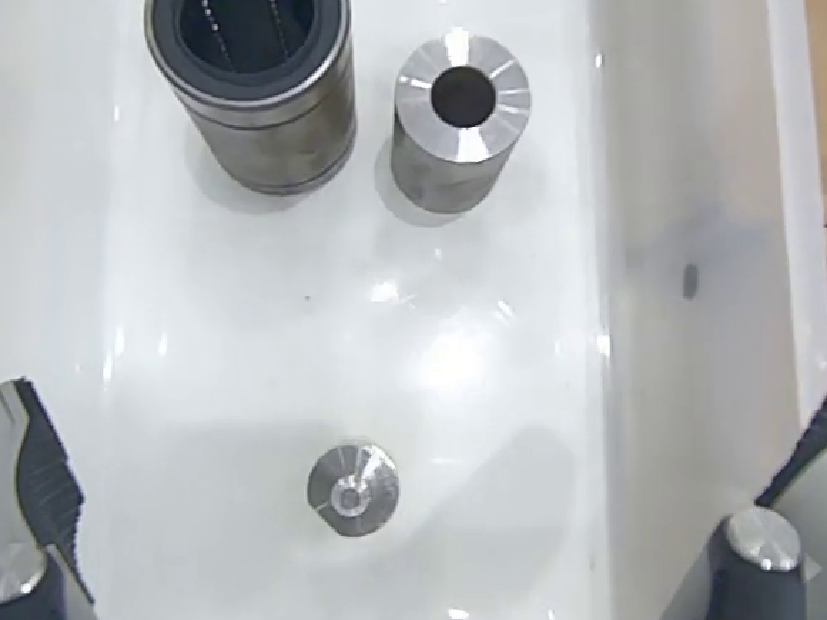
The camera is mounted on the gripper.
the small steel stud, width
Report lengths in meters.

0.024 m

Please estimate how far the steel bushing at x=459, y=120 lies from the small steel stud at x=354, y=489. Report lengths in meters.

0.107 m

